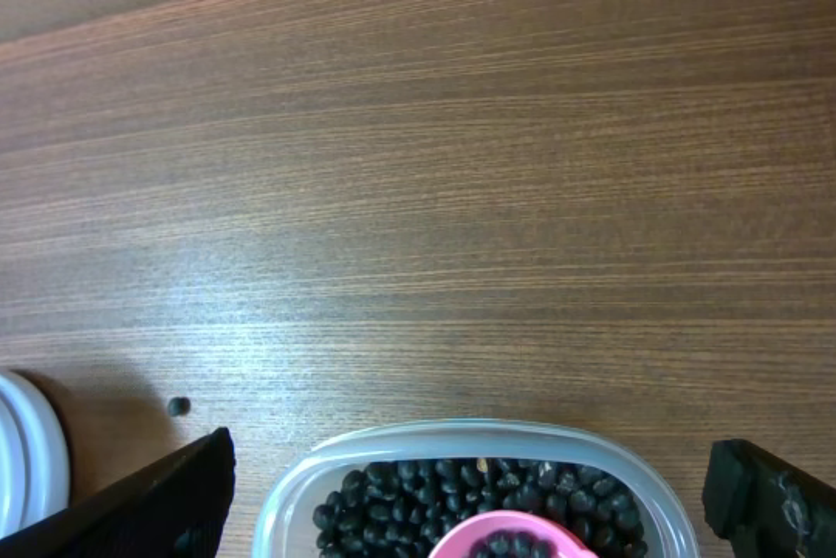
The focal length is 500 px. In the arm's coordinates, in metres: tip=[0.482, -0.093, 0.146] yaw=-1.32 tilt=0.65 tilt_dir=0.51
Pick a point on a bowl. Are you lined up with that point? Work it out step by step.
Bowl: at (460, 439)
Spot straight below the gripper: (525, 423)
Gap right in the picture ≈ -0.023 m
Gap up in the picture ≈ -0.005 m
Picture right, in the arm's axes = (cos(yaw), sin(yaw)) = (cos(-1.32), sin(-1.32)) = (0.248, -0.969)
Picture up, in the arm's axes = (-sin(yaw), cos(yaw)) = (0.969, 0.248)
Move = gap right × picture right + gap up × picture up = -0.023 × (0.248, -0.969) + (-0.005) × (0.969, 0.248) = (-0.011, 0.021) m
Target = tip + move = (0.482, -0.093) + (-0.011, 0.021) = (0.471, -0.072) m
Length of the move = √((-0.011)² + 0.021²) = 0.024 m
Lined up (within 0.02 m)? 0.024 ≥ 0.02, so no
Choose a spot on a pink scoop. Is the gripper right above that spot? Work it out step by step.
Pink scoop: at (511, 521)
Spot straight below the gripper: (525, 423)
Gap right in the picture ≈ -0.008 m
Gap up in the picture ≈ -0.039 m
Picture right, in the arm's axes = (cos(yaw), sin(yaw)) = (cos(-1.32), sin(-1.32)) = (0.248, -0.969)
Picture up, in the arm's axes = (-sin(yaw), cos(yaw)) = (0.969, 0.248)
Move = gap right × picture right + gap up × picture up = -0.008 × (0.248, -0.969) + (-0.039) × (0.969, 0.248) = (-0.040, -0.002) m
Target = tip + move = (0.482, -0.093) + (-0.040, -0.002) = (0.442, -0.095) m
Length of the move = √((-0.040)² + (-0.002)²) = 0.040 m
Lined up (within 0.02 m)? 0.040 ≥ 0.02, so no
